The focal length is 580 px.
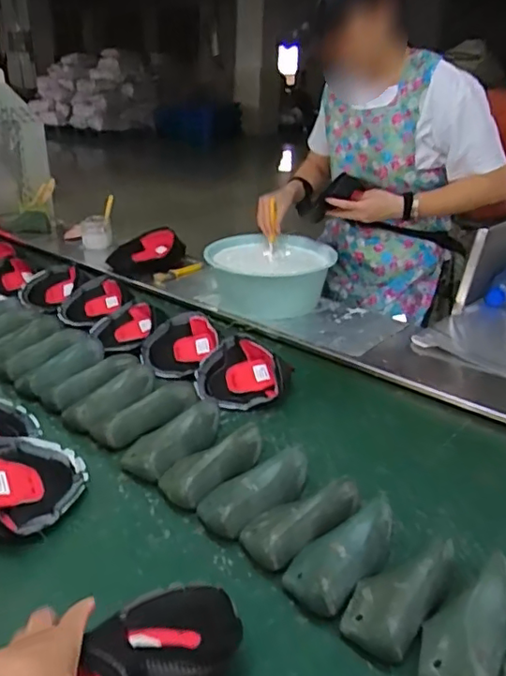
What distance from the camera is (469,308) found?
4.529 ft

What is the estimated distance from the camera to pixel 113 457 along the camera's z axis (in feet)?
2.94

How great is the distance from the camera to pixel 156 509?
0.81 meters

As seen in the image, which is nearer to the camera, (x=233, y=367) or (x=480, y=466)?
(x=480, y=466)

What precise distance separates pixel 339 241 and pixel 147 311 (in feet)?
1.81

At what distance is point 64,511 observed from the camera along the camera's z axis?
767 millimetres

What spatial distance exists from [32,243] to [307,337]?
1148 mm

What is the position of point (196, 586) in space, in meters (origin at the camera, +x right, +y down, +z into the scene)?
(-0.065, 0.283, 0.669)

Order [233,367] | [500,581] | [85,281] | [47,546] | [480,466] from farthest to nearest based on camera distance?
[85,281]
[233,367]
[480,466]
[47,546]
[500,581]

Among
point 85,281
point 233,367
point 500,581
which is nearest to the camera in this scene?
point 500,581

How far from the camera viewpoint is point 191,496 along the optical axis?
0.80 metres

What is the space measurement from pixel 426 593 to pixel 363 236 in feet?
3.33

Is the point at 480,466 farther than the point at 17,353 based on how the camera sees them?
No

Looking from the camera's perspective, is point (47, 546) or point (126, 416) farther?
point (126, 416)

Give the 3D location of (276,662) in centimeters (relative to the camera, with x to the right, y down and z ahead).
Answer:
(2.5, 33.5, 61.0)

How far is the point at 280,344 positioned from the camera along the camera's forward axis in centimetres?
129.0

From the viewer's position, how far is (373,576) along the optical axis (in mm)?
696

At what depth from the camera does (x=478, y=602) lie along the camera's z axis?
2.044 ft

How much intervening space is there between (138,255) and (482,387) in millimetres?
1016

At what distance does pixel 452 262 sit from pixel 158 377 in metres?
0.87

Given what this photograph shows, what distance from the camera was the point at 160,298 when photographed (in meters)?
1.54

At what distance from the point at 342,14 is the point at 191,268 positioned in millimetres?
744

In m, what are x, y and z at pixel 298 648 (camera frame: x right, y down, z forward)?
(0.048, 0.331, 0.629)
